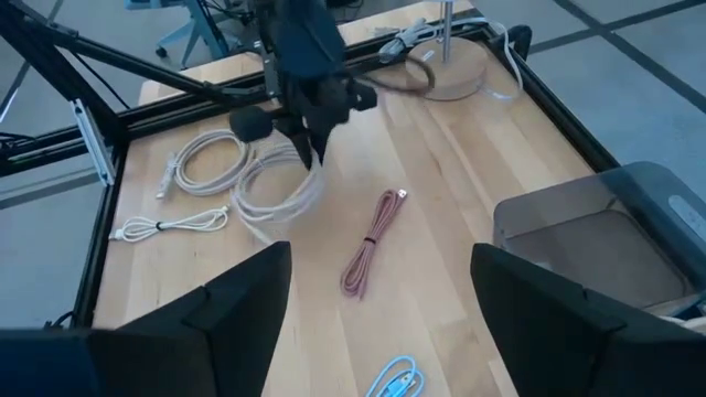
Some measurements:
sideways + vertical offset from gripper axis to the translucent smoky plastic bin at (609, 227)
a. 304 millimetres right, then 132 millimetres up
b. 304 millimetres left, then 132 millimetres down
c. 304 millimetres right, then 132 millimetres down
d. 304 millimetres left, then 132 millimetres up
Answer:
c. 304 millimetres right, then 132 millimetres down
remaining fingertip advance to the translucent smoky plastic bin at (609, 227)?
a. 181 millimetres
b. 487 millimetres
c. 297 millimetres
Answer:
c. 297 millimetres
